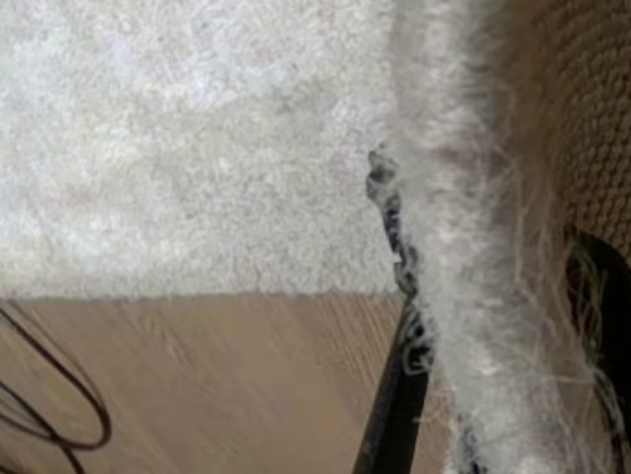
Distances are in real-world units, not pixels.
Based on this photo, what's the distance between the point at [252, 414] and the point at [108, 32]? No need to be exact.
Answer:
29 centimetres
Based on this photo, what's the distance between the point at [155, 57] and the point at [257, 288]? No need to be exact.
Answer:
14 centimetres
Based on this photo, what's the distance between the point at [351, 110] and the point at [302, 257]? No need to be exact.
Answer:
11 centimetres
How much distance separates the camera from the point at [108, 32]? No need to be exact.
Answer:
51 centimetres
Does the point at [257, 288] lie farther from the camera than the point at [252, 414]? Yes or no?
Answer:
no
Distance of the point at [351, 110] from the lens? No need to be exact.
Answer:
44 centimetres
Figure out whether the point at [302, 257] or the point at [174, 446] is nearer the camera.
Answer:
the point at [302, 257]
